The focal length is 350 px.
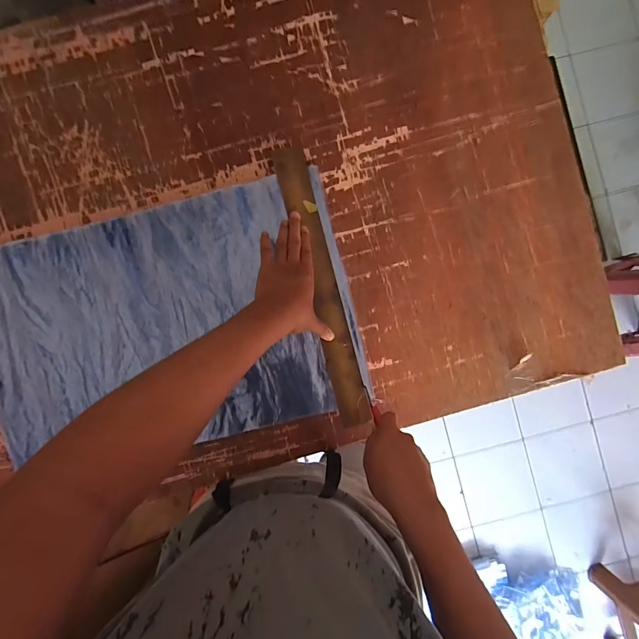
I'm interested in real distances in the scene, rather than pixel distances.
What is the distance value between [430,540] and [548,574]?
1598mm

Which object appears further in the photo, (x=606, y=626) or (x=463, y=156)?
(x=606, y=626)

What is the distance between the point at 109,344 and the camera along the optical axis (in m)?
0.552

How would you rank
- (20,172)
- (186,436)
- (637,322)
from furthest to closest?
(637,322) > (20,172) > (186,436)

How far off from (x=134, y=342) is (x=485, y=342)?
22.45 inches

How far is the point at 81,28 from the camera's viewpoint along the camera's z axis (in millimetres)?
553

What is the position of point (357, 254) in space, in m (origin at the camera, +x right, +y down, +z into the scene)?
(0.062, -0.106, 0.567)

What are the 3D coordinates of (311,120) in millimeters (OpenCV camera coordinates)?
(-13, -321, 560)

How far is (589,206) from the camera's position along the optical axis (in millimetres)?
568

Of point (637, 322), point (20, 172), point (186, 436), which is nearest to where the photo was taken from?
point (186, 436)

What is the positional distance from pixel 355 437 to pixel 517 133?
557 millimetres

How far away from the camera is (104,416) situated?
266mm

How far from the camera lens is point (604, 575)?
145.4cm

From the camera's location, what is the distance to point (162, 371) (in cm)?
30.9

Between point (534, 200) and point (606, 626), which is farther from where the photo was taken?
point (606, 626)

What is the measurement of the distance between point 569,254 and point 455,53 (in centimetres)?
37.2

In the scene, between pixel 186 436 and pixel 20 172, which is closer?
pixel 186 436

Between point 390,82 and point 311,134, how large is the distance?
153 millimetres

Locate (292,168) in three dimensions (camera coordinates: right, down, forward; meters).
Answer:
(-0.042, -0.233, 0.536)

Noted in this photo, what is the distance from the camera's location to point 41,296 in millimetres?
548

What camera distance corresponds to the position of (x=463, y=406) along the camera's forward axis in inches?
23.06

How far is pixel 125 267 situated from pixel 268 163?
0.919 feet

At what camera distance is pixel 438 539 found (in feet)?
1.247
